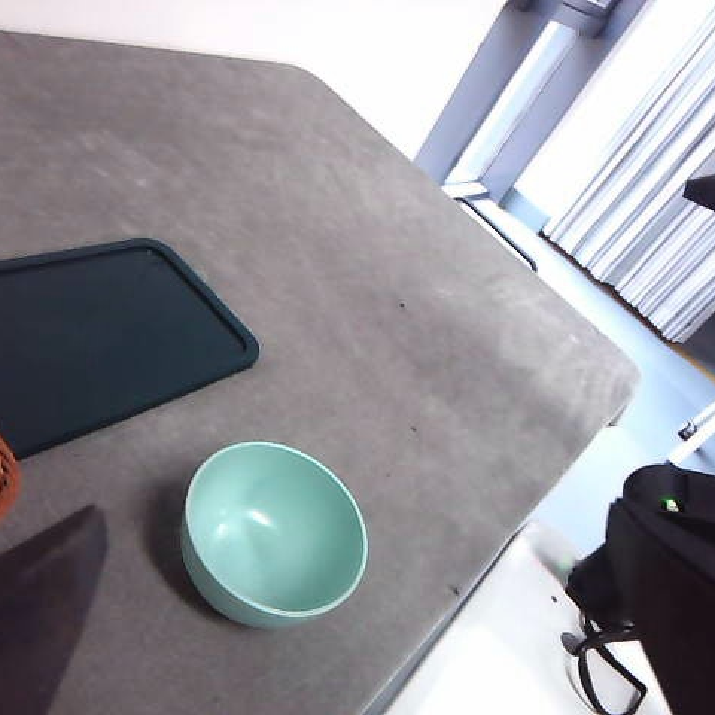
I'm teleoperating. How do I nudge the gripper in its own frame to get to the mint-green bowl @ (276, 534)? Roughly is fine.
Estimate: 0.06m left, 0.21m down and 0.29m forward.
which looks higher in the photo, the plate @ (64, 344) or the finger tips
In the photo, the plate @ (64, 344) appears higher than the finger tips.
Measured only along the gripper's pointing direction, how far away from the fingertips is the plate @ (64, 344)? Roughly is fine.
0.36m from the fingertips.
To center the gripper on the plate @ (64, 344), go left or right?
I'd say left.
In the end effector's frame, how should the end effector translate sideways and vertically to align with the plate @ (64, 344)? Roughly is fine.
Go 0.22m left and 0.09m down.
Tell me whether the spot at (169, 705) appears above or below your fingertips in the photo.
In the photo, the spot at (169, 705) is below the fingertips.
